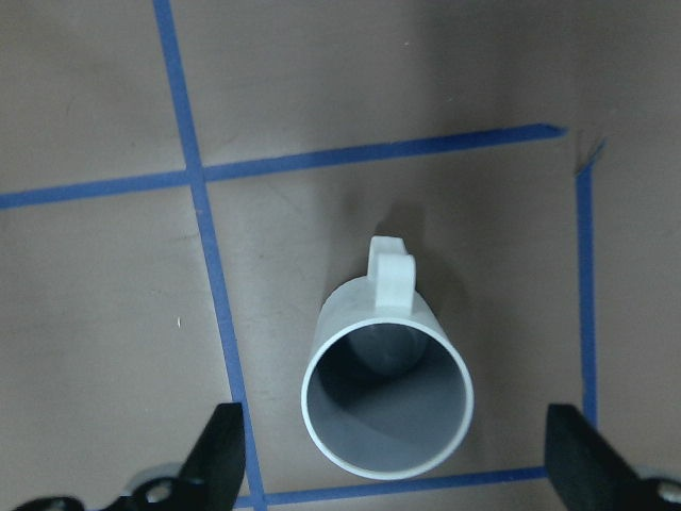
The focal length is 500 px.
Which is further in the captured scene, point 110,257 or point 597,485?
point 110,257

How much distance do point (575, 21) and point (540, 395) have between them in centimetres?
24.0

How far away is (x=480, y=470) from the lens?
360 mm

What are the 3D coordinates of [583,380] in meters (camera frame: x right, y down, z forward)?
(0.161, 0.087, 0.342)

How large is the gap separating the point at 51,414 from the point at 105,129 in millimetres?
206

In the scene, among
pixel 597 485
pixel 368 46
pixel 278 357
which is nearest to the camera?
pixel 597 485

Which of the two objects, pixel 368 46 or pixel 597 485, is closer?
pixel 597 485

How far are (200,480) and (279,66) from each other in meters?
0.249

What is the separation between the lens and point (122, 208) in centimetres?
31.4

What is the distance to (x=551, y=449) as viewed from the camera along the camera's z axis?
0.130 metres

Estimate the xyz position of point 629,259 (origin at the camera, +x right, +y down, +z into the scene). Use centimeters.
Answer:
(18.1, 0.3, 32.1)

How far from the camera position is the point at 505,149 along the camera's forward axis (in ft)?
0.998

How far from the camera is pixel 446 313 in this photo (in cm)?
33.1

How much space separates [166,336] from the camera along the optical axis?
336 millimetres

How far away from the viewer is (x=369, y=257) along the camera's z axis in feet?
1.032

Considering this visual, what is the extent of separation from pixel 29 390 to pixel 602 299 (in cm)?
39.7

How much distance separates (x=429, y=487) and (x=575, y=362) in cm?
13.8

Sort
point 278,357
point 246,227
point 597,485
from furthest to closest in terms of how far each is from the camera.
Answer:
point 278,357
point 246,227
point 597,485

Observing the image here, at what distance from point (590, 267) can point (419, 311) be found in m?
0.138

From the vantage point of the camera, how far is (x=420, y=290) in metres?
0.327

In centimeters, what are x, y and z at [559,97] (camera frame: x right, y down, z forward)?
(12.5, -9.4, 29.7)

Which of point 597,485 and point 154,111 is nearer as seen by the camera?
point 597,485

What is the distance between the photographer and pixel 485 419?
0.350m
